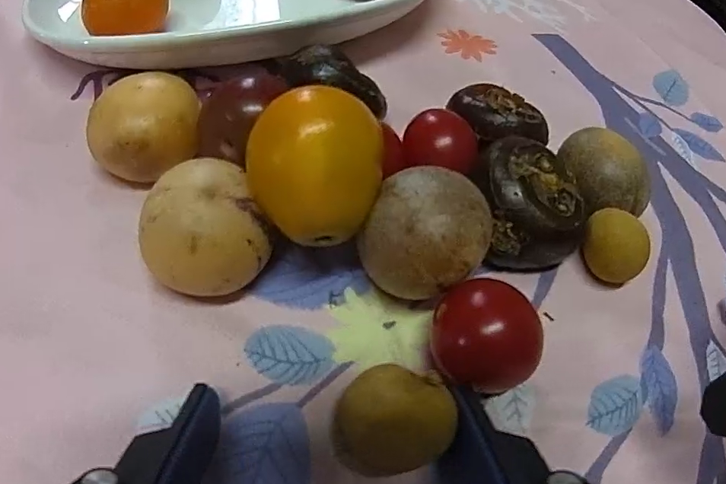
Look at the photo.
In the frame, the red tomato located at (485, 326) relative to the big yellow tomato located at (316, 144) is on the right.
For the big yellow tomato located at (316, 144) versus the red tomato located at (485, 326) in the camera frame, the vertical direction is up.
